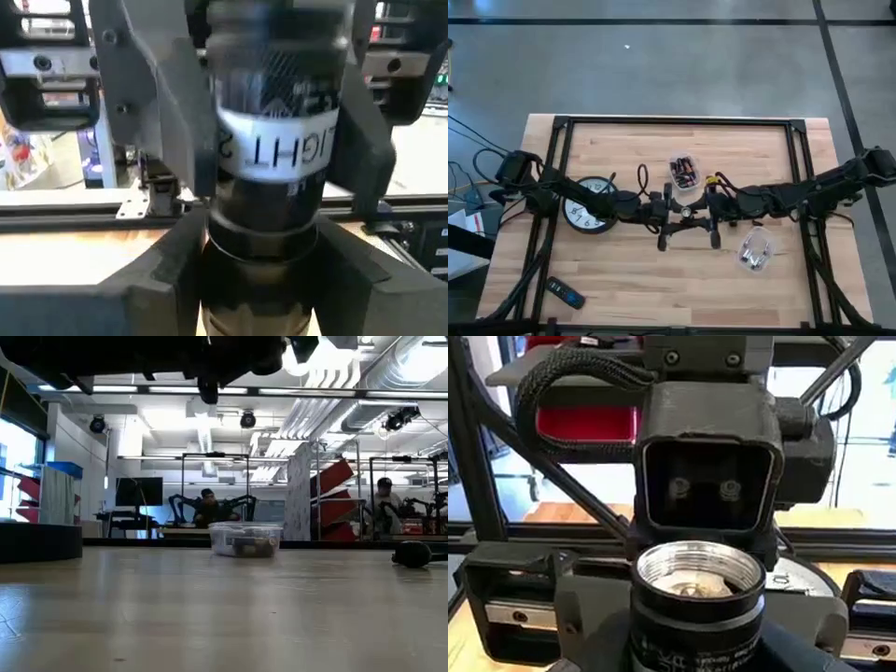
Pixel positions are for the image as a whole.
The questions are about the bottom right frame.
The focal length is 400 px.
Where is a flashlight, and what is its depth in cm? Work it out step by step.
Pixel: (695, 657)
Opposite edges: (631, 659), (750, 659)
Size in pixels = 750 - 631 = 119 px
True size: about 2.4 cm
Distance = focal length * true size / size in pixels = 400 * 2.4 / 119 = 8.1 cm
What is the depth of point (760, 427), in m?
0.130
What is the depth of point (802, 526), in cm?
65.9
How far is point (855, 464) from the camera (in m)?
2.880
